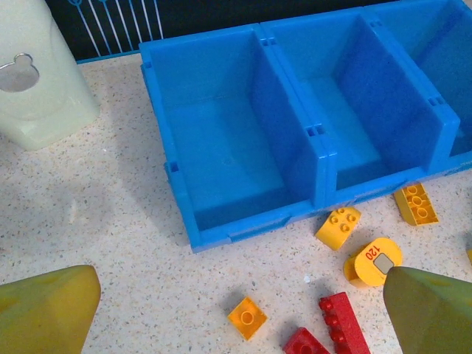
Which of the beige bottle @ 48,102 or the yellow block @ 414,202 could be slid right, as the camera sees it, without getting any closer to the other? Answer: The yellow block.
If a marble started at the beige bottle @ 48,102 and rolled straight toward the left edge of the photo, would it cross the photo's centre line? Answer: No.
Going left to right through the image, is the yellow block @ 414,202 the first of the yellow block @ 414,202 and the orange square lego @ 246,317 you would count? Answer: No.
